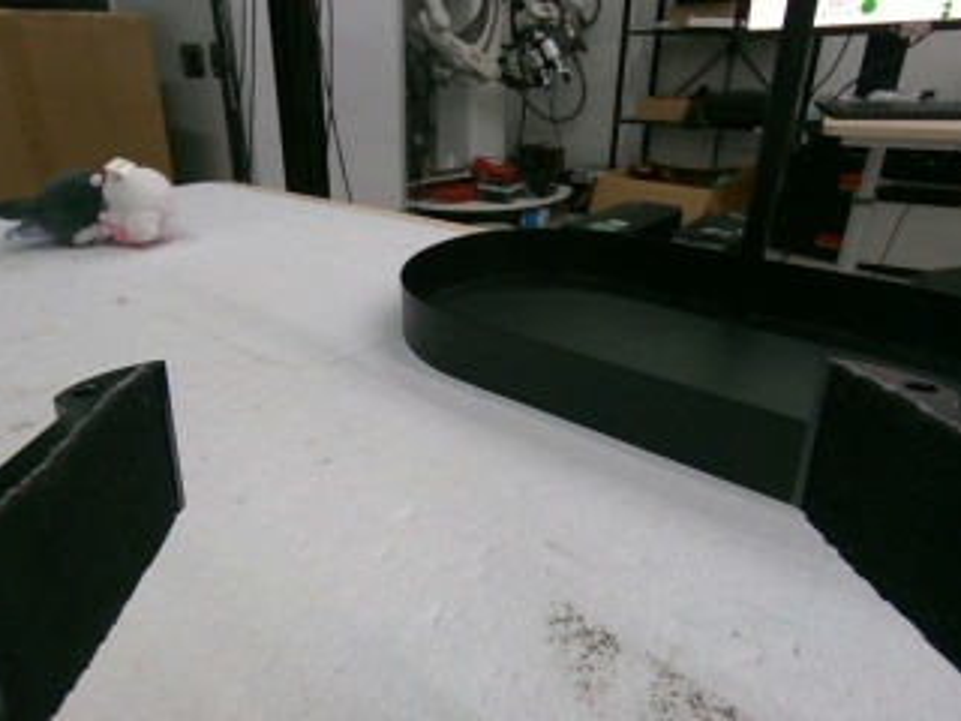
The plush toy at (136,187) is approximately 46 mm in width.
